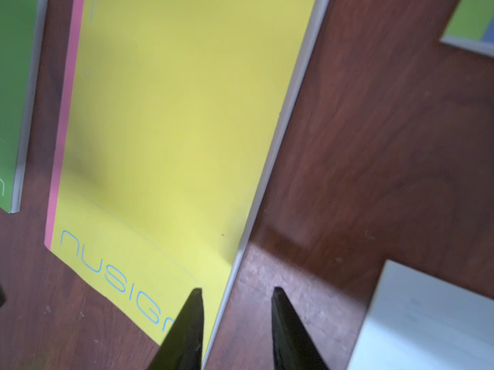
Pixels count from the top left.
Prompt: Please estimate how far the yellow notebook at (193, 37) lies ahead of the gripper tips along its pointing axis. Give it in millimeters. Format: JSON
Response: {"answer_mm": 68}

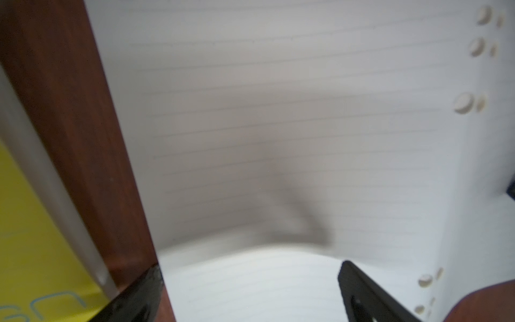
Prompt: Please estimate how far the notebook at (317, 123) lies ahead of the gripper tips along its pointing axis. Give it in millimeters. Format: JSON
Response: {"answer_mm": 20}

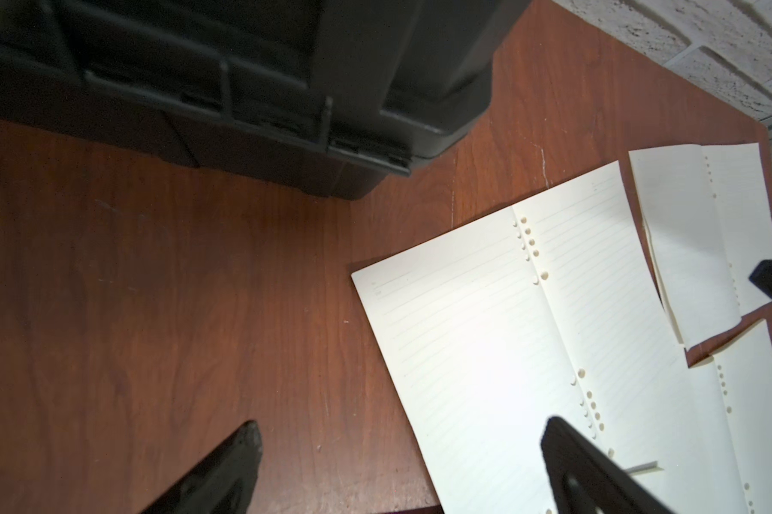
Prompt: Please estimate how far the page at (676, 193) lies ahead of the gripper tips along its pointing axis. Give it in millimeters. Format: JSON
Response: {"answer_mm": 277}

